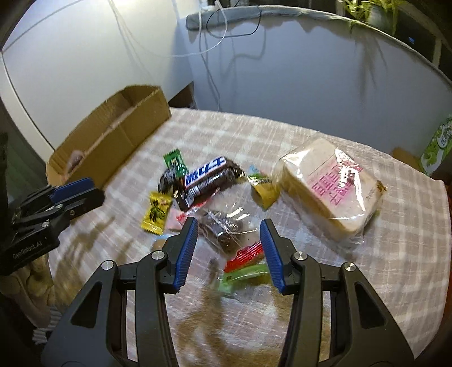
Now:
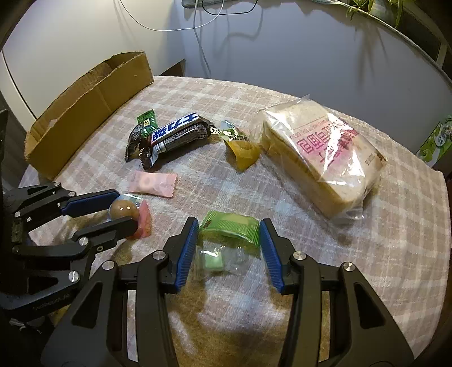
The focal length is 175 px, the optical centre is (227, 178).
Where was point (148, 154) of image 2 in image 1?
[183, 196]
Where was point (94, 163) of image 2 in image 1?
[127, 201]
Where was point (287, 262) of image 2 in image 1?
on the gripper
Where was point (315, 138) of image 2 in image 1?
[327, 180]
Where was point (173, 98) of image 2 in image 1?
[195, 135]
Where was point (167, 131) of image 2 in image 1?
[198, 175]
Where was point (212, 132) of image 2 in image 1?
[239, 175]
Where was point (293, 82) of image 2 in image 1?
[300, 100]
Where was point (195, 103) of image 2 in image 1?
[217, 141]
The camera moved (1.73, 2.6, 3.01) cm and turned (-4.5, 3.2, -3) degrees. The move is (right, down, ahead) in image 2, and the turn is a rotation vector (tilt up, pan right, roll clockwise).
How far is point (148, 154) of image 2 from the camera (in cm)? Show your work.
In image 1: (183, 196)
Lens distortion: too large to triangulate
Estimated depth ≈ 16.1 cm
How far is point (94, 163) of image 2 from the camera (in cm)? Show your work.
In image 1: (127, 201)
Lens distortion: too large to triangulate
Estimated depth ≈ 17.1 cm
